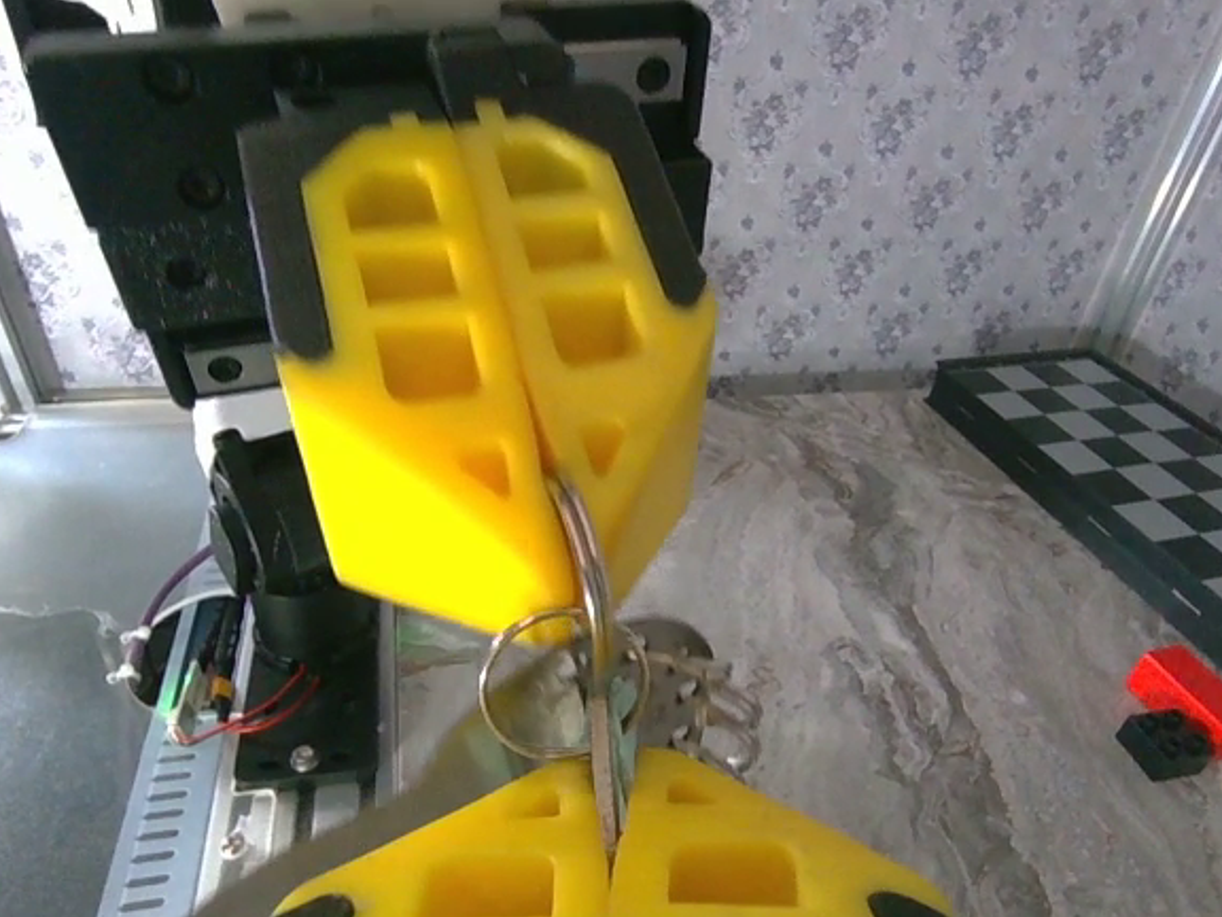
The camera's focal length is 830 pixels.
The estimated width of the small black block seen at [1170, 744] is 0.041m.
